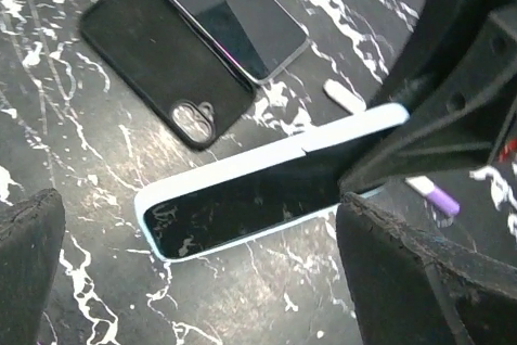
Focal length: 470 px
the white-rimmed phone at pixel (238, 199) ahead of fingertips along the gripper's pointing direction (inches): 2
the white-rimmed phone at pixel (238, 199) left/right of gripper: right
